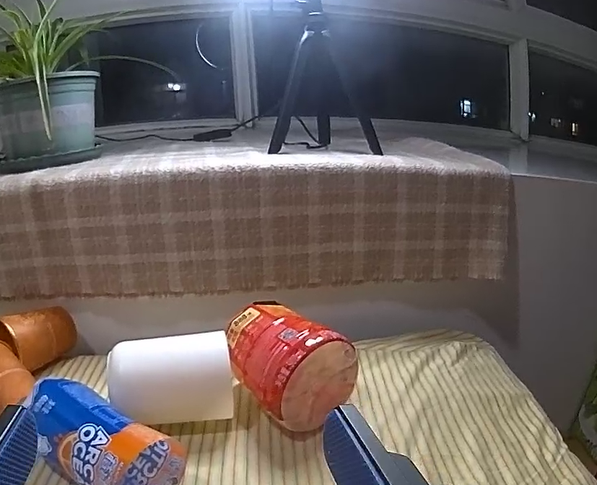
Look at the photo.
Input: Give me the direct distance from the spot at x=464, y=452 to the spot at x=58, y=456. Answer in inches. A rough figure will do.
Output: Straight line: 12 in.
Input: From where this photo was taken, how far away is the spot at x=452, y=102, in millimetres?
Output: That's 1293 mm.
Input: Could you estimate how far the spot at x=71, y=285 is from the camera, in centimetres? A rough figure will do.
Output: Its depth is about 42 cm.
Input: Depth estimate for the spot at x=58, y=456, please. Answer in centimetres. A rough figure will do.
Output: I'd say 24 cm.
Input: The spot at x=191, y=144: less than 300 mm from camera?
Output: No
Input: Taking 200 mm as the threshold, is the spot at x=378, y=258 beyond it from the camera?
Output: Yes
